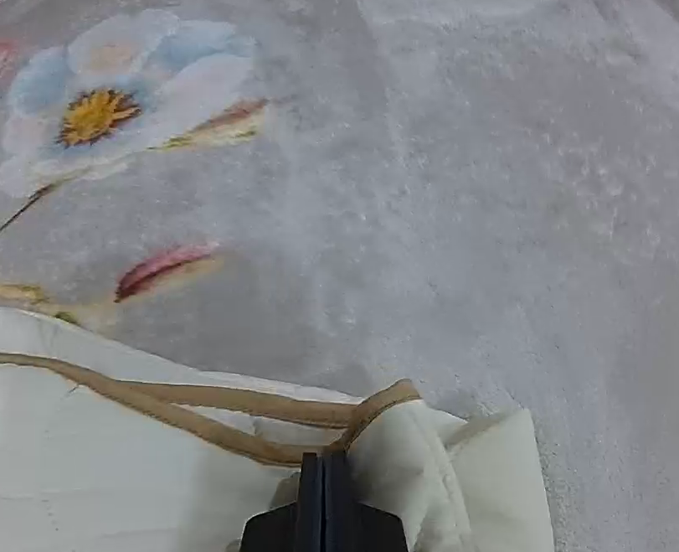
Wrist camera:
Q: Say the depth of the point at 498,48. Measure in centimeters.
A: Somewhere near 26.4 centimeters.
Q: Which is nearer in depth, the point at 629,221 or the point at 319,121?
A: That's the point at 629,221.
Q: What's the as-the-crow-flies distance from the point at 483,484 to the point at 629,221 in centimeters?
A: Estimated: 13.0 centimeters.
